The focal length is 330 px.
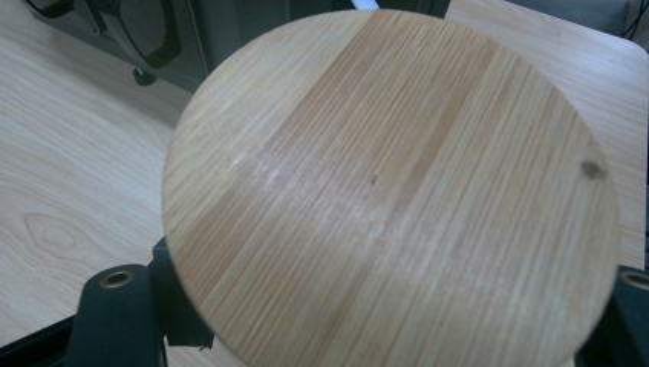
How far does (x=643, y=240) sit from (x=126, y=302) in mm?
296

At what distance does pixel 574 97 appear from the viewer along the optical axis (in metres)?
0.289

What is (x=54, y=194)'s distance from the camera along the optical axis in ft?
0.729

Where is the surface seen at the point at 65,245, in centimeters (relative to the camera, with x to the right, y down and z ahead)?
(-16.1, 3.9, 20.5)

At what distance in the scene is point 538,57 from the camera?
0.318m

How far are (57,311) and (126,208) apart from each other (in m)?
0.067

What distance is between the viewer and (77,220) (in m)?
0.214

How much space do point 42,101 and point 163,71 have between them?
10.7 centimetres

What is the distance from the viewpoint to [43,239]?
8.13 inches

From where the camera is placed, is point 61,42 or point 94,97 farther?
point 61,42

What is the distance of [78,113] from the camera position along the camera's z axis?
259mm

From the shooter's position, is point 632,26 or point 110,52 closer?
point 110,52

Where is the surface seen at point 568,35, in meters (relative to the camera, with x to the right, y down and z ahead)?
(0.251, -0.151, 0.338)

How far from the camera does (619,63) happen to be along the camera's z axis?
31.6cm

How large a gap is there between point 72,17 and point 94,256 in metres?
0.184

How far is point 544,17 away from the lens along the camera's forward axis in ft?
1.166

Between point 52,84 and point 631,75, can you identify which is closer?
point 52,84
